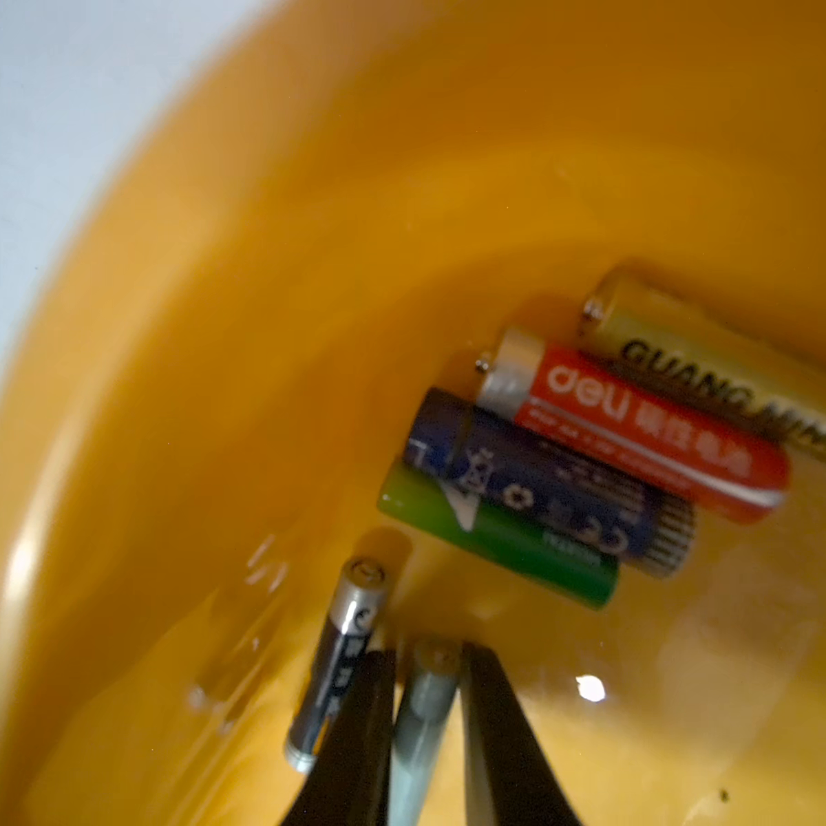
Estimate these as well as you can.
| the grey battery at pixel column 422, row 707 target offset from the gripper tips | Right: 0.0 inches, then down: 0.1 inches, then back: 0.2 inches. |
